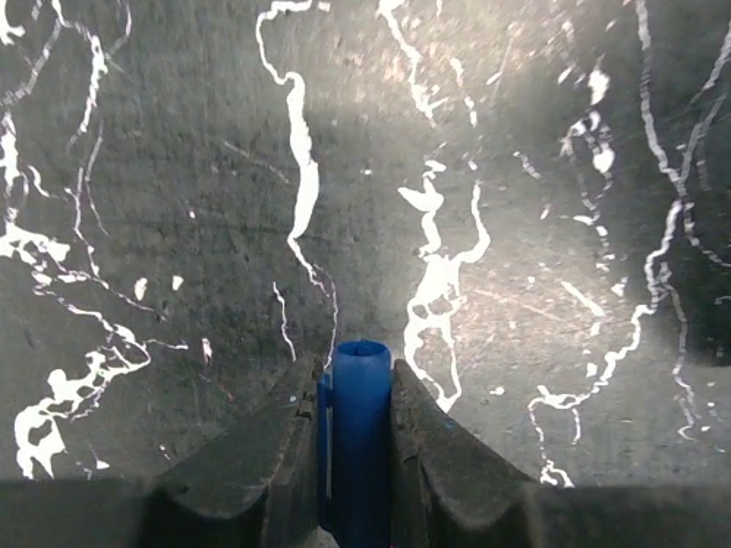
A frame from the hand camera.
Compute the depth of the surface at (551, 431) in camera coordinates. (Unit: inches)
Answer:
8.5 inches.
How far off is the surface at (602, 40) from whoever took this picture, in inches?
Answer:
7.4 inches.
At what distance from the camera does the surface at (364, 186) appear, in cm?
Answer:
19.6 centimeters.
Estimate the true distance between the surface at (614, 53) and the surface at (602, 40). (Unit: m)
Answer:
0.005 meters.
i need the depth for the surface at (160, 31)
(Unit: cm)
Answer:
18.4 centimeters.
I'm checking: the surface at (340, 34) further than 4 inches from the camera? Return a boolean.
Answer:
True
